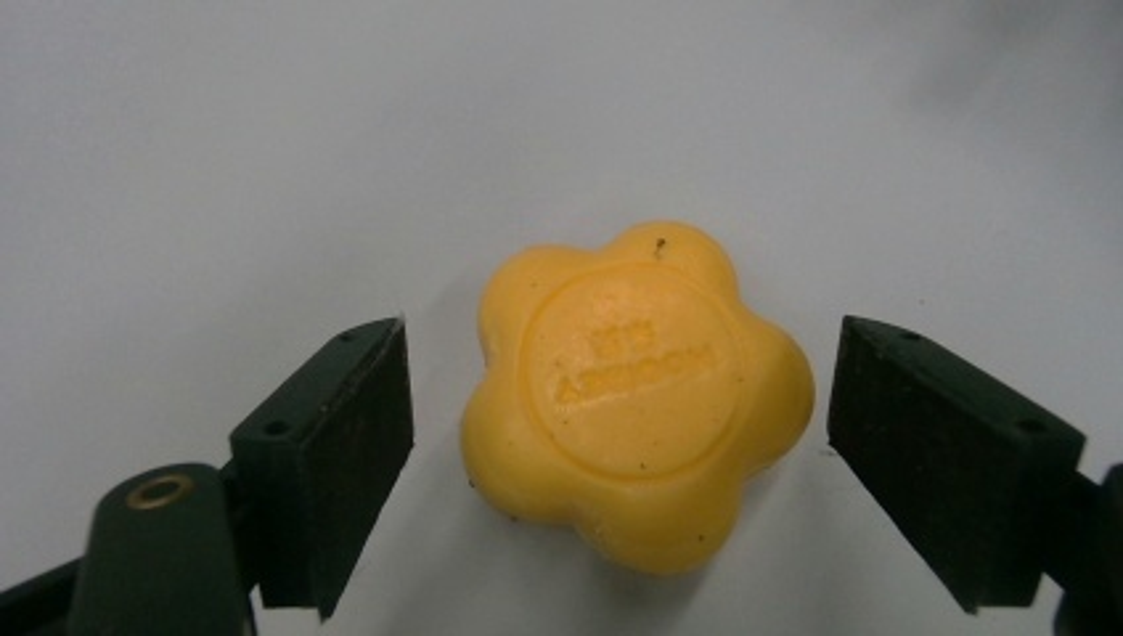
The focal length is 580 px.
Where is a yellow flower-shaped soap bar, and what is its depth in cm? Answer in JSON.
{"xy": [636, 396], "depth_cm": 9.6}
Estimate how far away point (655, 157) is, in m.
0.153
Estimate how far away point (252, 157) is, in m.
0.158
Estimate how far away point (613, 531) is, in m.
0.092
